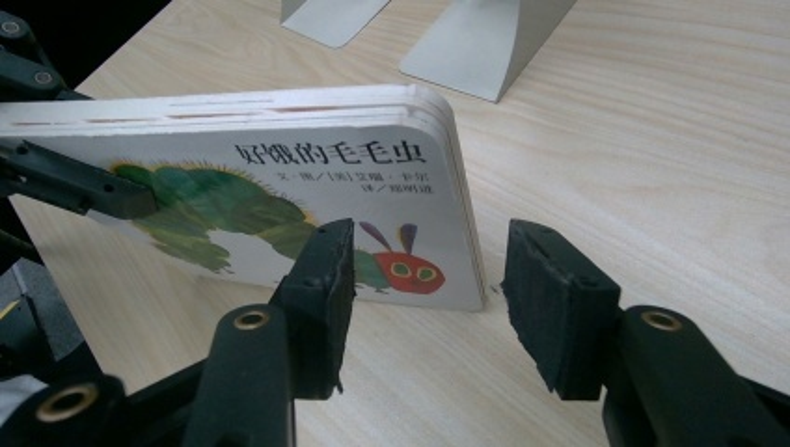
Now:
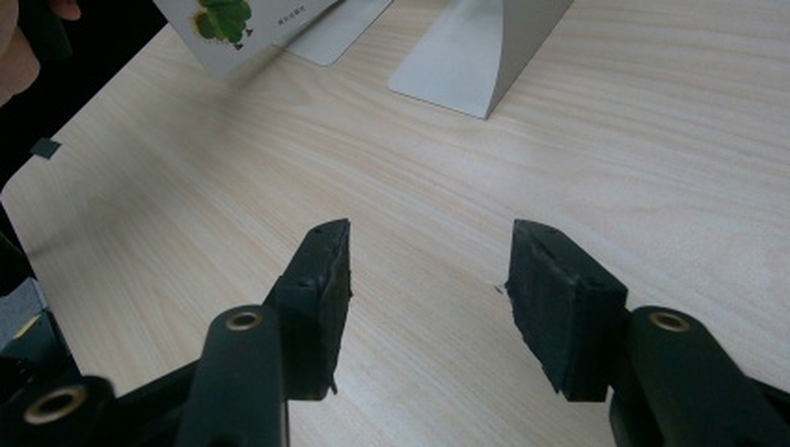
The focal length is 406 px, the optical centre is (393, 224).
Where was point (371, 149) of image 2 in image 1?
hidden
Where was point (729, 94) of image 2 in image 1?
[729, 83]
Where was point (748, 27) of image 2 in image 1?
[747, 22]
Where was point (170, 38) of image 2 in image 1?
[174, 16]
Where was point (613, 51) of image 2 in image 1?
[620, 41]
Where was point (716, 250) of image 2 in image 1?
[715, 226]
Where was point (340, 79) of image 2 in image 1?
[350, 61]
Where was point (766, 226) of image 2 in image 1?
[762, 204]
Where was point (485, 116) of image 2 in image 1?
[496, 99]
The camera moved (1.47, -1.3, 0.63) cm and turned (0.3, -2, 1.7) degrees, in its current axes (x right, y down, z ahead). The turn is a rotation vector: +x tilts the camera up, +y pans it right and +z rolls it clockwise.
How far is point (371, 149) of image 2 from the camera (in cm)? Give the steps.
In image 1: hidden, so can't triangulate
Depth ~ 25.7 cm
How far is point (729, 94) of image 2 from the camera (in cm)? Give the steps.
In image 1: (729, 83)
Lens distortion: small
Corrected for the turn = (729, 83) rotated by (-0.3, 2, -1.7) degrees = (748, 71)
Parallax in y = 71 - 94 = -23 px
Pixels from centre = 71 - 224 = -153 px
Depth = (focal length * move down - pixels from centre * move ahead) / parallax = (406 * (-1.3) - (-153) * 0.63) / (-23) = (-527.8 - (-96.39)) / (-23) = -431.41 / (-23) = 18.8 cm
